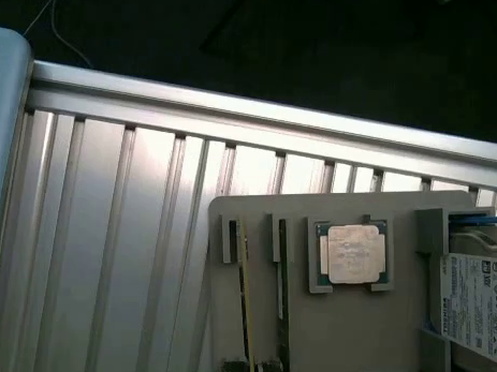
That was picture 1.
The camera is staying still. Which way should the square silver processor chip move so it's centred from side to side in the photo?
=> Left
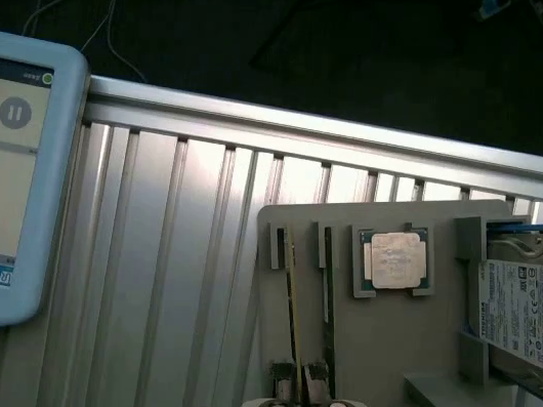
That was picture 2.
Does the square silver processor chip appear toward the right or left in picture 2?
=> Right
